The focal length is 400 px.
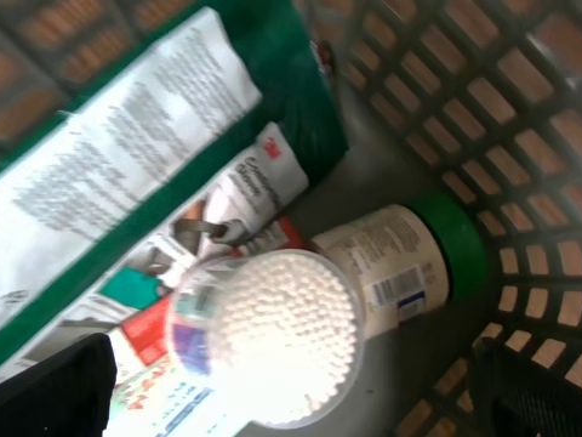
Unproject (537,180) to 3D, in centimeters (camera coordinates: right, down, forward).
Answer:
(13.2, -2.0, 21.0)

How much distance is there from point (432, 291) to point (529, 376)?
0.147m

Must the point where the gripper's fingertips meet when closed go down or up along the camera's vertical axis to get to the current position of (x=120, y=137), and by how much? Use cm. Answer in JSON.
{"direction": "up", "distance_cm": 7.0}

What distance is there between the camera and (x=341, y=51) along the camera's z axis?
255 millimetres

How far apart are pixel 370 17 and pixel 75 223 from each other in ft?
0.611

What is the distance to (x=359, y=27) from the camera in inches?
8.97

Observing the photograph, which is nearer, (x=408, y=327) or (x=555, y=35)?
(x=555, y=35)

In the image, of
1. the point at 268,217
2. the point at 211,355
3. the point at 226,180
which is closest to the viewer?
the point at 211,355

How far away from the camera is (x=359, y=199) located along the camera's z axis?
0.282 metres

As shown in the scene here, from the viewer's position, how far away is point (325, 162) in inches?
10.67

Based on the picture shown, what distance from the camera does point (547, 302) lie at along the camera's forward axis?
0.753 ft

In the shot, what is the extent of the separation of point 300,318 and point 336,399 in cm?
3.9

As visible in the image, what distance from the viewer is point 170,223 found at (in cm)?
21.5

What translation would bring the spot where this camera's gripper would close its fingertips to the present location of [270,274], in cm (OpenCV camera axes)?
(-0.7, -0.9, 8.1)

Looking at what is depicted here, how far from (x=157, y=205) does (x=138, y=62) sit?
0.229ft

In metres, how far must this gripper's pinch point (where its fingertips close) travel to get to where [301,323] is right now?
0.081

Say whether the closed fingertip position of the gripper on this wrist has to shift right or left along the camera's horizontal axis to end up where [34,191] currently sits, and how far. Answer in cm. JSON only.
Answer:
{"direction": "left", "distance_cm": 10.5}

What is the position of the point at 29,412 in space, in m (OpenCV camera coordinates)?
(-0.046, 0.034, 0.069)

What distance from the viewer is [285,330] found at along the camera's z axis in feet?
0.569

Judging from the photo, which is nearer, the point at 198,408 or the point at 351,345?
the point at 351,345

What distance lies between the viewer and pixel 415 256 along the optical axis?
0.692ft

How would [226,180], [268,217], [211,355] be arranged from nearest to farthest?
[211,355] → [226,180] → [268,217]

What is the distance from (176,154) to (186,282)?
0.078 metres

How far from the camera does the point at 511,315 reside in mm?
250

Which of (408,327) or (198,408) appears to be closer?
(198,408)

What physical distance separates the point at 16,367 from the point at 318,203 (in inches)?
7.85

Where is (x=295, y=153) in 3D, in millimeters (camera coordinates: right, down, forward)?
(3, -40, 247)
